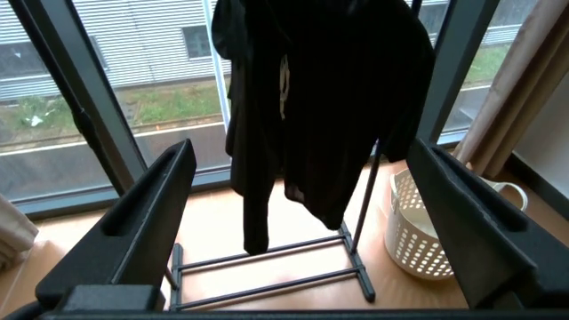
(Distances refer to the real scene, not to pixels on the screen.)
**Length of the straight line joining the spot at (69,236) and the spot at (135,105)? Answer in a sentence.**
distance from the spot at (69,236) to the spot at (135,105) is roughly 2.4 ft

**Find the distance between the spot at (387,211) and the camera. Tell me briefly.**
The camera depth at the spot at (387,211) is 4.7 ft.

**From where this photo was taken, how far away is the spot at (97,144)? Tell me briefly.**
The camera depth at the spot at (97,144) is 3.8 ft.

**How far off is the spot at (219,155) from whoever took this picture? Tell me briefly.**
The camera depth at the spot at (219,155) is 5.1 ft.

**Can you tell how far the spot at (69,236) is from the camera? Answer in a sentence.**
From where the picture was taken, the spot at (69,236) is about 4.6 ft away.

**What depth would a depth sensor at the camera report for the spot at (509,141)? Answer in a sentence.**
The spot at (509,141) lies at roughly 4.5 ft from the camera.

**how far away is the spot at (135,105) from the camera in this shot
Answer in a sentence.**
From the look of it, the spot at (135,105) is 4.1 ft from the camera.

